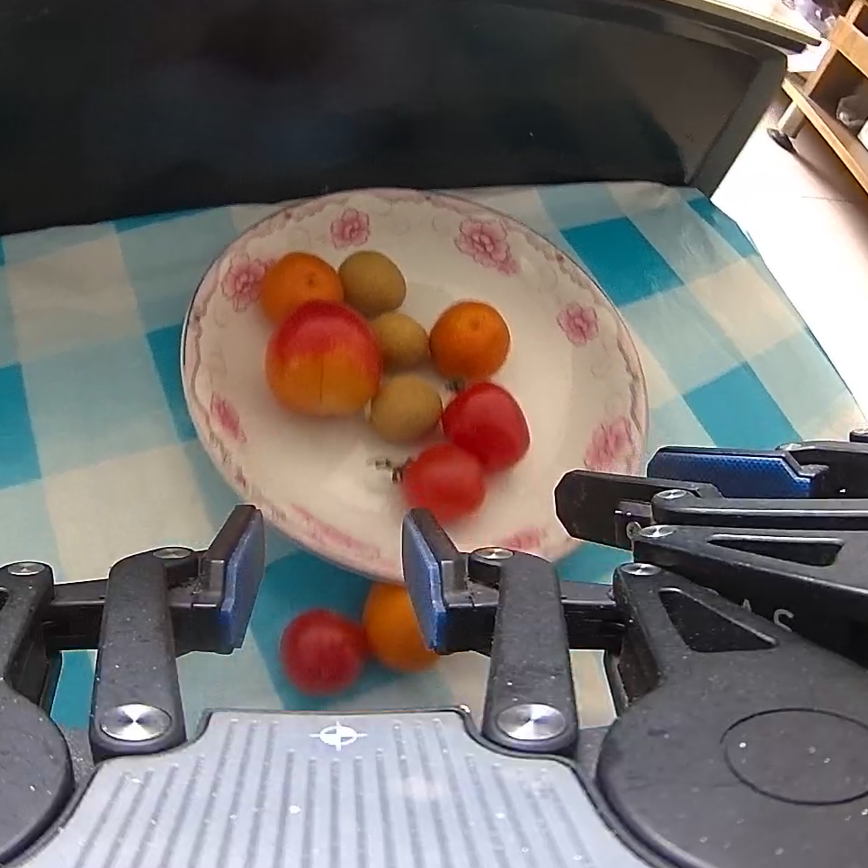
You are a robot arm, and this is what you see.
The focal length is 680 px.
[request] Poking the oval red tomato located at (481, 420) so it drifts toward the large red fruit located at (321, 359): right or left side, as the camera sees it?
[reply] Right.
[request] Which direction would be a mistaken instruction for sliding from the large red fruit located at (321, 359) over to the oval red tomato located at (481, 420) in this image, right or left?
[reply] Left.
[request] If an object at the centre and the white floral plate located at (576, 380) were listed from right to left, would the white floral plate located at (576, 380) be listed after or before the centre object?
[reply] Before.
